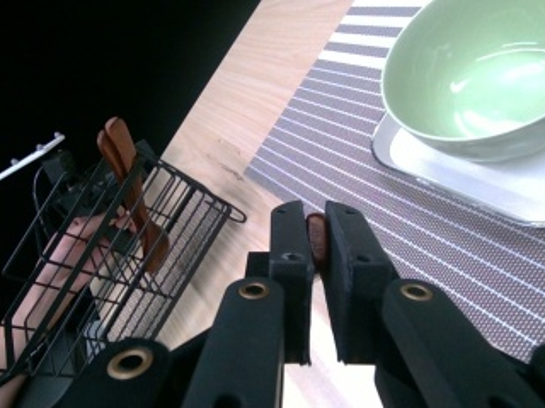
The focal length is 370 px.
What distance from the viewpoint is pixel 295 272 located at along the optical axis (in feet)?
0.250

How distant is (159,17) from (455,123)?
0.981 metres

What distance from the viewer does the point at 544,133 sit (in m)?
0.187

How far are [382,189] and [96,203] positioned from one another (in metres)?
0.307

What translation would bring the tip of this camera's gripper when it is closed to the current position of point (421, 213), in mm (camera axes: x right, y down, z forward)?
(96, 0, 150)

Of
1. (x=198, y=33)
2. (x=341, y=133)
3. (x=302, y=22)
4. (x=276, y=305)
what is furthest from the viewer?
(x=198, y=33)

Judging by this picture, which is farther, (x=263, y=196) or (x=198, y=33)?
(x=198, y=33)

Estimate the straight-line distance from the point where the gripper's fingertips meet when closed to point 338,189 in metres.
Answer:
0.213

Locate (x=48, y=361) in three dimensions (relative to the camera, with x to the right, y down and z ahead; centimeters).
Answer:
(-27.3, 19.2, 45.0)

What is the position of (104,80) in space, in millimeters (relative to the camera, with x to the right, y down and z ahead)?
(-461, -340, 1018)

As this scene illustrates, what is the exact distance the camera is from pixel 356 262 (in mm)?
75

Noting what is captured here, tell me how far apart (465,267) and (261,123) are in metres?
0.276

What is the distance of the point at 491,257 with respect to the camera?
222 mm

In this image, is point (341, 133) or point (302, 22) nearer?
point (341, 133)

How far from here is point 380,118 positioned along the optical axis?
12.56 inches

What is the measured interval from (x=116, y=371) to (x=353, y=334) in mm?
47

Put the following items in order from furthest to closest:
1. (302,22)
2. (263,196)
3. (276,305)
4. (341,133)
(302,22), (263,196), (341,133), (276,305)

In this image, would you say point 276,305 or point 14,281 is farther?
point 14,281

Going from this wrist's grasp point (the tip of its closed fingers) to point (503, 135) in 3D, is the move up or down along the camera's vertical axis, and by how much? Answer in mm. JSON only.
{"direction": "up", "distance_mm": 40}

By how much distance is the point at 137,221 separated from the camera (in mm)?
341

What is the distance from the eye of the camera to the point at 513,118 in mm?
237

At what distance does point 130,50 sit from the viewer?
1.011m

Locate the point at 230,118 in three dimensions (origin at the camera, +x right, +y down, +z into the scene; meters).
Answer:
(-0.054, -0.111, 0.480)

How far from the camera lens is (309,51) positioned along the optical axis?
0.423 metres

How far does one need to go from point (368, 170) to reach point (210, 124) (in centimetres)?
27.2

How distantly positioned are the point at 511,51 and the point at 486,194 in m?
0.100

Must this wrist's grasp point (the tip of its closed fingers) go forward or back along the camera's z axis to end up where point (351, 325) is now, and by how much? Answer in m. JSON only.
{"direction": "back", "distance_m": 0.035}
